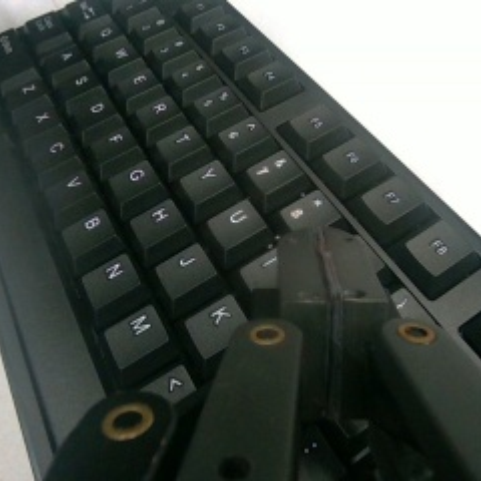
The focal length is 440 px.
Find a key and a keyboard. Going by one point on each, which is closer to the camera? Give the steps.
Key: at (187, 275), depth ≈ 11.8 cm
Keyboard: at (151, 145), depth ≈ 14.7 cm
Compare the depths: 11.8 < 14.7
Answer: key
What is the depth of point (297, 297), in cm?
7.4
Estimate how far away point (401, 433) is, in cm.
6.2
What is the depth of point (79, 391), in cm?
10.7
